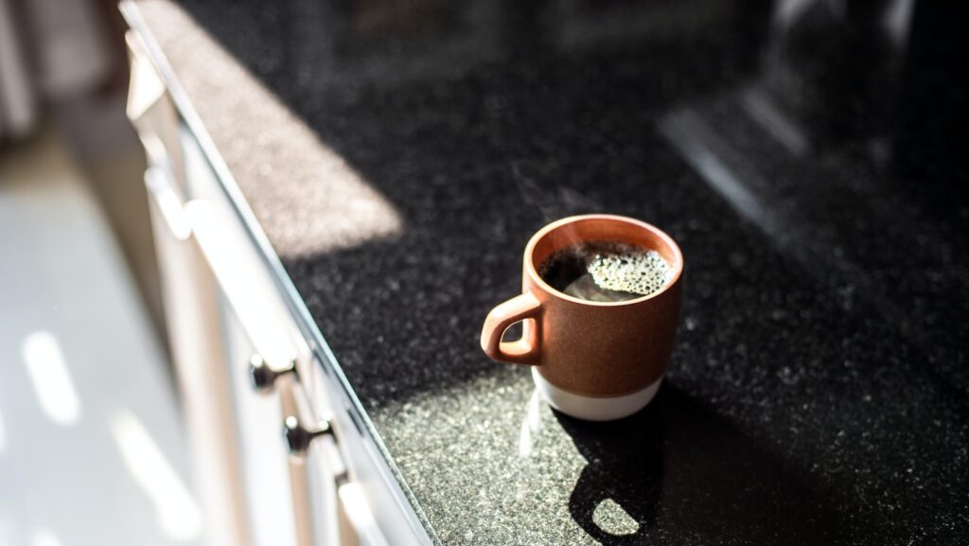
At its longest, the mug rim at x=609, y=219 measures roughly 8.7 cm.
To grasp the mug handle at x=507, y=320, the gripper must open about 3.0 cm.
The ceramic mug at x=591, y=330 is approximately 10.0 cm in width.
